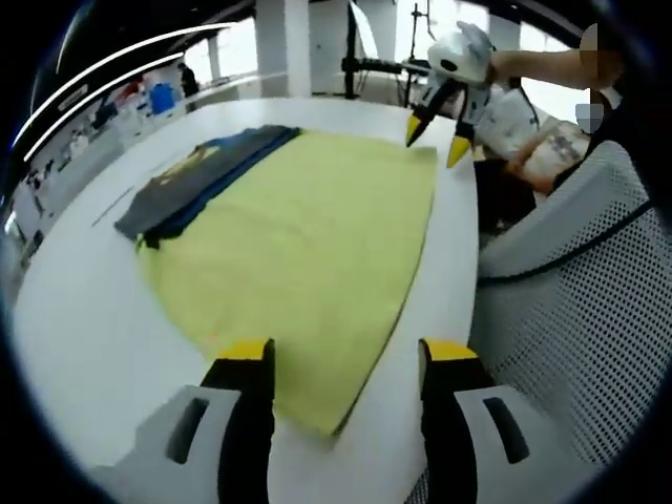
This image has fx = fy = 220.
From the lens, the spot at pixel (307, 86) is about 361.6cm away.
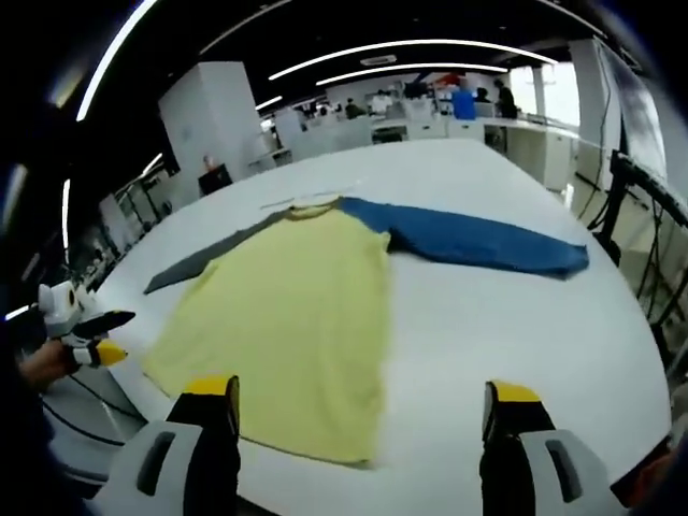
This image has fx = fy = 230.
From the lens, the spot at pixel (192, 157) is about 230.2cm away.
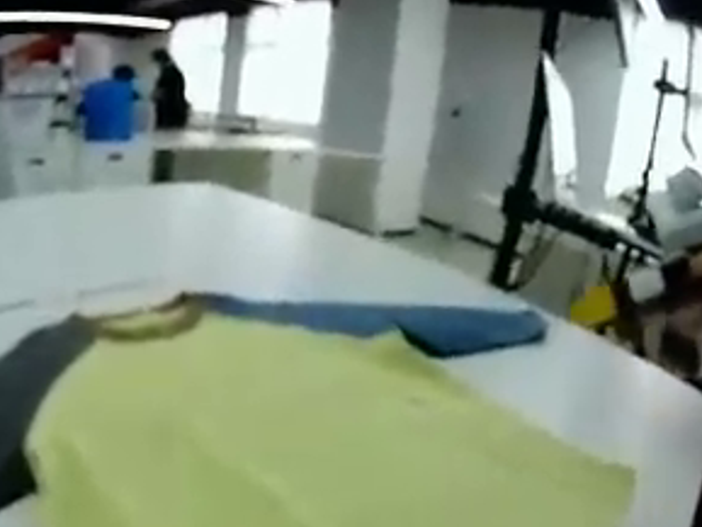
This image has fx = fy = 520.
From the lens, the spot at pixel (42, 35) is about 489.6cm away.
